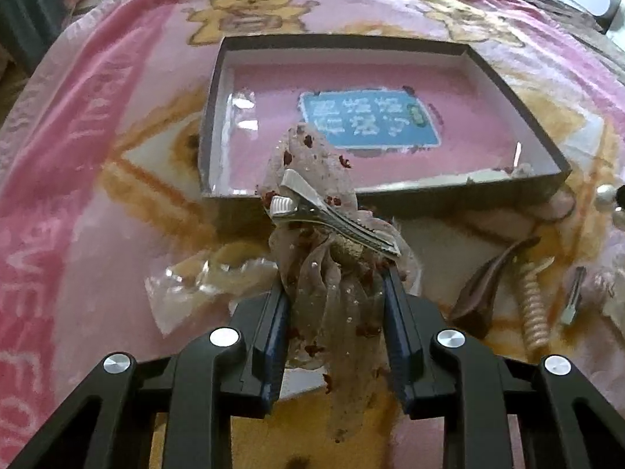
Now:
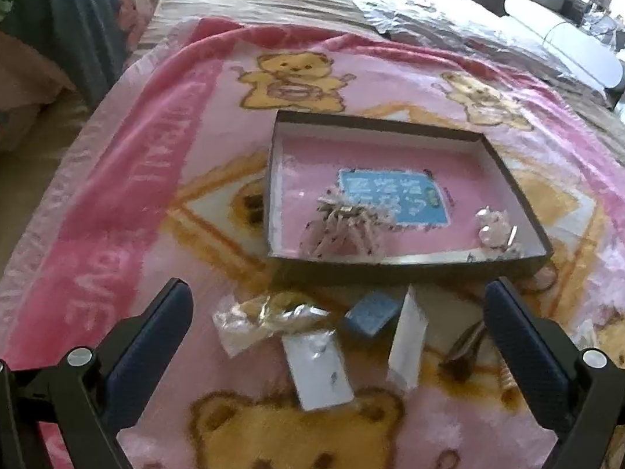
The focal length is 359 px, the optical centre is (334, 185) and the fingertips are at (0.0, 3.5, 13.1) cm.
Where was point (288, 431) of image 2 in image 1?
[244, 429]
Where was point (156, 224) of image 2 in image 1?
[91, 183]
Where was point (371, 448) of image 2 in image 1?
[358, 447]
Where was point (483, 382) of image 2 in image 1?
[504, 341]
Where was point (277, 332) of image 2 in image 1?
[220, 296]
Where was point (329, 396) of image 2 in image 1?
[295, 379]
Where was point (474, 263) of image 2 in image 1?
[476, 186]
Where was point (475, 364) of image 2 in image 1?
[491, 317]
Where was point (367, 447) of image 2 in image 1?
[352, 447]
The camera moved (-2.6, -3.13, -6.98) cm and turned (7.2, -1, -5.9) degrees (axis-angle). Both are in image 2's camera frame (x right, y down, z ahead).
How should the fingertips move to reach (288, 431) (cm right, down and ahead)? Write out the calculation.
Same point in image 1: (244, 429)
Lens distortion: too large to triangulate
Depth by eye ≈ 20.5 cm
Right of the camera ≈ -3.2 cm
Down from the camera ≈ 17.1 cm
From the fingertips = (right, down, depth) − fingertips = (-3.2, 17.1, 20.5) − (0.0, 3.5, 13.1) = (-3.2, 13.6, 7.4) cm
Would closing now pinch that exact spot? no
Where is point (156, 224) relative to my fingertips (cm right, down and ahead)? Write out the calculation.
Same point in image 1: (91, 183)
Lens distortion: too large to triangulate
Depth by eye ≈ 32.7 cm
Right of the camera ≈ -17.9 cm
Down from the camera ≈ 4.0 cm
From the fingertips = (right, down, depth) − fingertips = (-17.9, 4.0, 32.7) − (0.0, 3.5, 13.1) = (-17.9, 0.5, 19.6) cm
Would closing now pinch that exact spot? no
